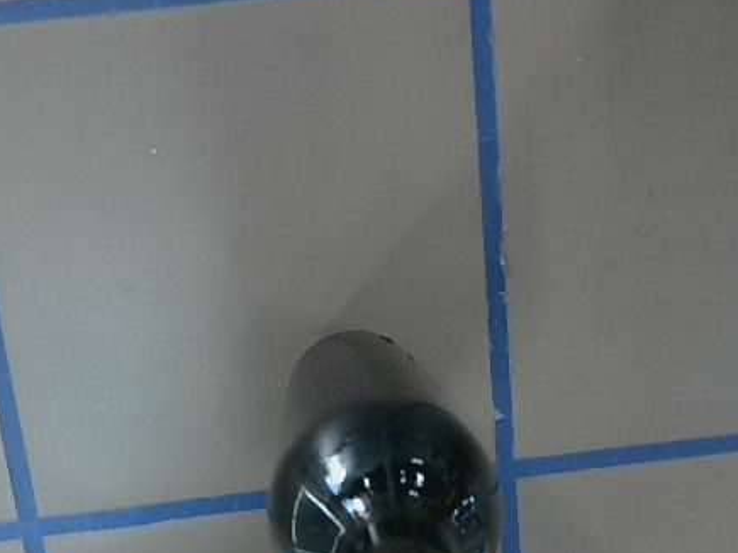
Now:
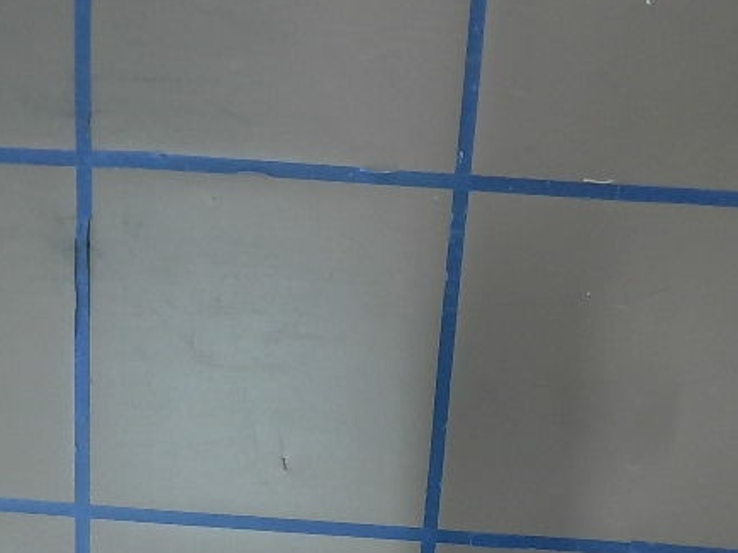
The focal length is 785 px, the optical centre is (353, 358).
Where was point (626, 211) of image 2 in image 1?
[176, 22]
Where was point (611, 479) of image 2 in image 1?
[257, 404]
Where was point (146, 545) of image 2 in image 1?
out of view
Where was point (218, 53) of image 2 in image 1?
out of view
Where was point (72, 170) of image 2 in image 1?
out of view
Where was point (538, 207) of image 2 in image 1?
[49, 38]
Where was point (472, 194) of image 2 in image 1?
out of view
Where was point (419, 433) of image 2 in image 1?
out of view
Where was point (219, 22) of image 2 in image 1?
out of view
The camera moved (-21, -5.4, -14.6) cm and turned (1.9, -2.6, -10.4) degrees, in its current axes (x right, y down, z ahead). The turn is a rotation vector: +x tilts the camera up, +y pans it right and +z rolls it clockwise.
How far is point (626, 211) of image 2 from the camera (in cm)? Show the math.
Same point in image 1: (176, 22)
Lens distortion: small
Corrected for the turn = (176, 22) rotated by (-1.9, 2.6, 10.4) degrees = (275, 32)
Disparity in x = 275 - 626 = -351 px
Pixels from centre = 275 - 353 = -78 px
Depth = (focal length · move right - pixels from centre · move ahead) / disparity = (785 · (-21) - (-78) · (-14.6)) / (-351) = (-16485 - 1138.8) / (-351) = -17623.8 / (-351) = 50.2 cm
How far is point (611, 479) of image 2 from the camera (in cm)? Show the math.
Same point in image 1: (257, 404)
Lens distortion: small
Corrected for the turn = (257, 404) rotated by (-1.9, 2.6, 10.4) degrees = (284, 415)
Disparity in x = 284 - 611 = -327 px
Pixels from centre = 284 - 353 = -69 px
Depth = (focal length · move right - pixels from centre · move ahead) / disparity = (785 · (-21) - (-69) · (-14.6)) / (-327) = (-16485 - 1007.4) / (-327) = -17492.4 / (-327) = 53.5 cm
